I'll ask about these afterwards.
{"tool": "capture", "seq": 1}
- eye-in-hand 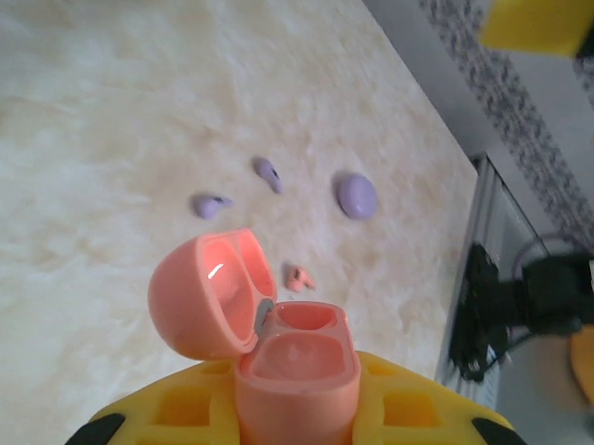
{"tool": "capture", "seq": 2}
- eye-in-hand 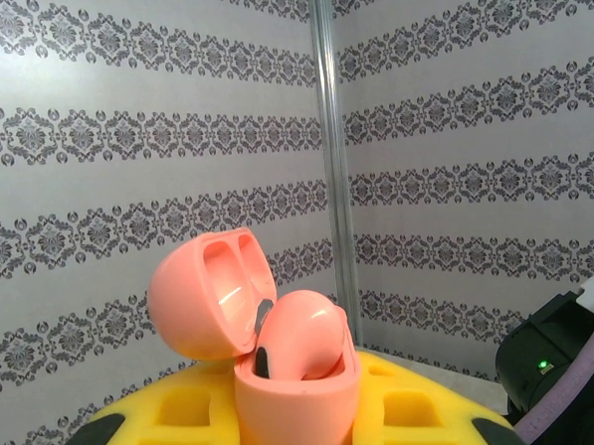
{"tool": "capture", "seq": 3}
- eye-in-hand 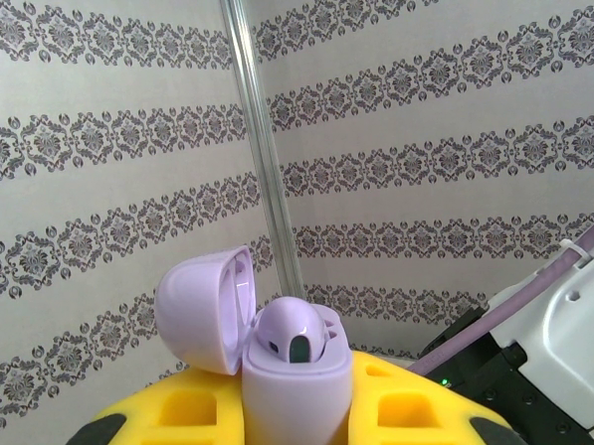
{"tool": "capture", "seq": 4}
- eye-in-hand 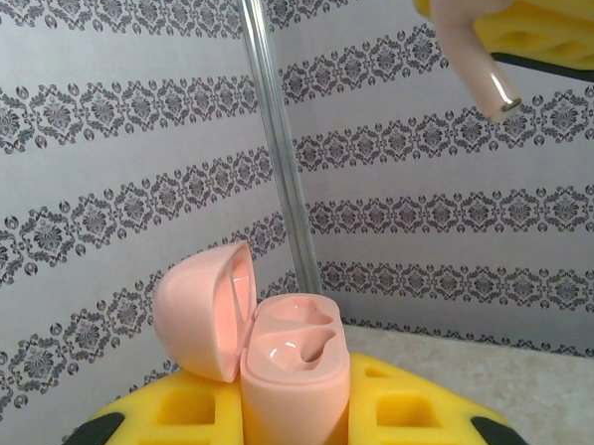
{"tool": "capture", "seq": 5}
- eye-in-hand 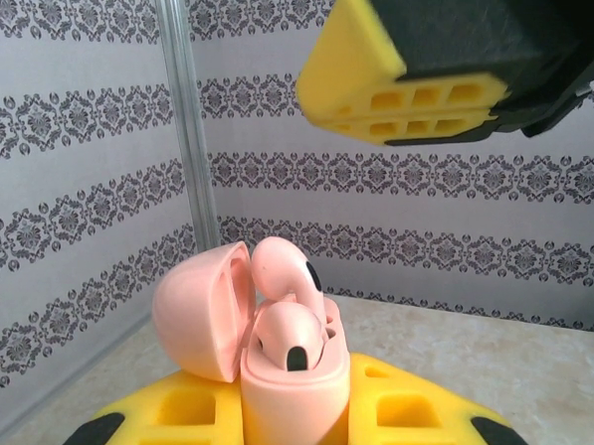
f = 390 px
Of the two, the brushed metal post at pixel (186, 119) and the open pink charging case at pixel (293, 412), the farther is the brushed metal post.
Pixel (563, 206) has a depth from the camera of 0.571 m.
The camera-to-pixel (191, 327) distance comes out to 0.067 m.
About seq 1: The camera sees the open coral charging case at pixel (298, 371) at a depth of 0.069 m.
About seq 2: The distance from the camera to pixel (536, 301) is 0.659 m.
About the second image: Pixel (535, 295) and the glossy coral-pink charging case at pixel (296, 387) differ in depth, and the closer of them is the glossy coral-pink charging case at pixel (296, 387).
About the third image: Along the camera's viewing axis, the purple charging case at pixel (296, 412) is 0.061 m out.
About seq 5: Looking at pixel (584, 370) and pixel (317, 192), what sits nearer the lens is pixel (584, 370).
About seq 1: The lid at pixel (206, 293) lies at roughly 0.060 m from the camera.
